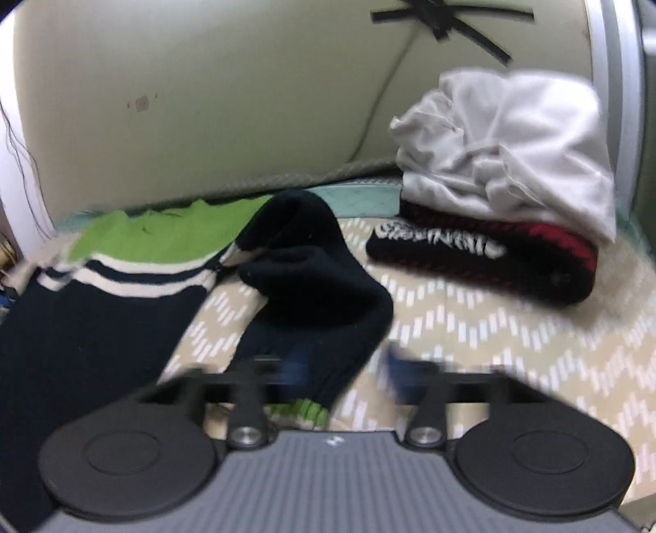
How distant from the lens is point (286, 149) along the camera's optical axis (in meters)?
0.328

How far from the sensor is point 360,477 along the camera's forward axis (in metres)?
0.045

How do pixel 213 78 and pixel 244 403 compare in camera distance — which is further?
pixel 213 78

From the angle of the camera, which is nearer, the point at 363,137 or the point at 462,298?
the point at 462,298

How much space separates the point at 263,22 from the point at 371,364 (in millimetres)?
355

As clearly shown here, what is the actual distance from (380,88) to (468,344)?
0.269 metres

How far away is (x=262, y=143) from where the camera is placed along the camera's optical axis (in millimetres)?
326

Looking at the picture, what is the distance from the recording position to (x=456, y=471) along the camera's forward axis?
44 millimetres

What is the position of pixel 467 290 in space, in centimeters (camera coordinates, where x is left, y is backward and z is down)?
(-8.6, -18.7, 1.0)

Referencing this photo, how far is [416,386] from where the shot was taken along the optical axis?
8.0 cm

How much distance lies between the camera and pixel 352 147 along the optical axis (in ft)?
1.041

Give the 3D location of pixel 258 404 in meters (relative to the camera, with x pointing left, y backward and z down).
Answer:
(0.019, -0.067, 0.032)

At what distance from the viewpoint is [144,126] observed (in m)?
0.322

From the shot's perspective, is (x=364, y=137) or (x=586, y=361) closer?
(x=586, y=361)

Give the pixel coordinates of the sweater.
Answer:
(156, 238)

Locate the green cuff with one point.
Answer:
(303, 410)

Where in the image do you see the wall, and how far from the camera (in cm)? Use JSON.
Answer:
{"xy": [246, 102], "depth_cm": 30.0}

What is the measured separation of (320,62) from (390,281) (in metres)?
0.246

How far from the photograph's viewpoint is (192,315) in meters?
0.214

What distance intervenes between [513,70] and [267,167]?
31.6cm
